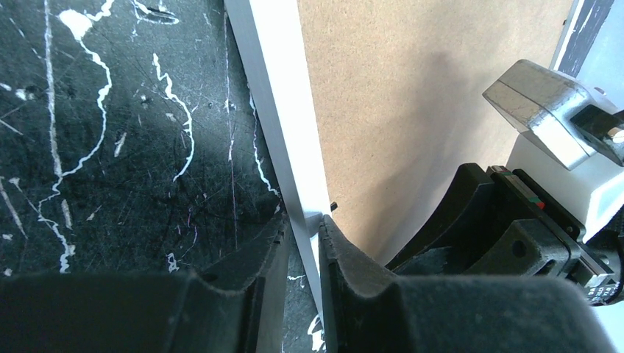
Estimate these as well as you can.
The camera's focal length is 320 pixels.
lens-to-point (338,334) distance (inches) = 2.4
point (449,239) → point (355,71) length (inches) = 4.8
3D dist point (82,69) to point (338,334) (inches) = 3.3
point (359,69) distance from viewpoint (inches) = 5.2
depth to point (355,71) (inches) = 5.1
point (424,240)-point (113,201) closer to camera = point (113,201)
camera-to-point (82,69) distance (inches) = 3.0
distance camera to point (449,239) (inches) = 7.6
